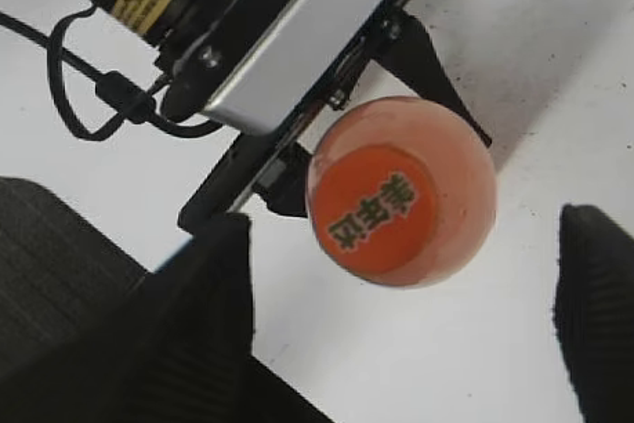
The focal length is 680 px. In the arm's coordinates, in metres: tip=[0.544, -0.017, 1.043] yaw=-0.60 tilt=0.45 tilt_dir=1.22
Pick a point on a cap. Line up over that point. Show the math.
Cap: at (379, 203)
Spot straight below the gripper: (420, 233)
Error right in the image ≈ -0.010 m
Error up in the image ≈ 0.007 m
Image right, in the arm's axes = (cos(yaw), sin(yaw)) = (cos(-0.60), sin(-0.60)) = (0.825, -0.565)
Image up, in the arm's axes = (-sin(yaw), cos(yaw)) = (0.565, 0.825)
Move = error right · image right + error up · image up = -0.010 · (0.825, -0.565) + 0.007 · (0.565, 0.825) = (-0.004, 0.011) m
New position = tip + move = (0.544, -0.017) + (-0.004, 0.011) = (0.540, -0.006) m
Length of the move = √((-0.004)² + 0.011²) = 0.012 m
Lined up before the move (within 0.02 m)? 0.012 < 0.02, so yes
